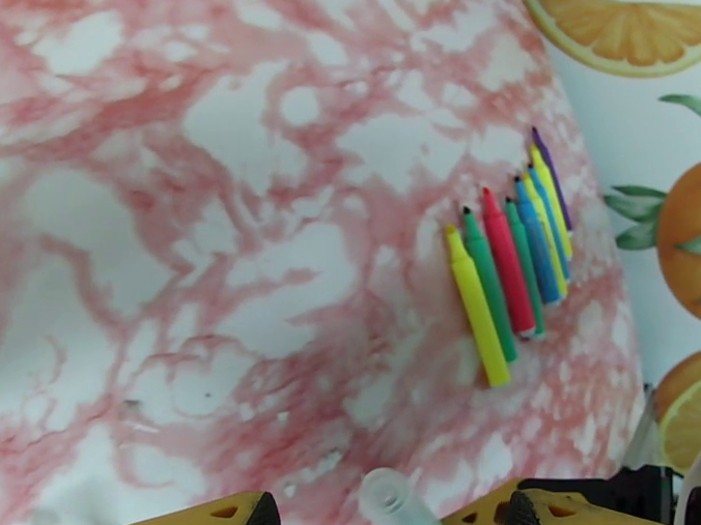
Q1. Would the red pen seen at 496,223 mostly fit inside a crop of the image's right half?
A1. yes

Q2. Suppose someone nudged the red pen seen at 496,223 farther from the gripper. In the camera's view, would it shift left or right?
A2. right

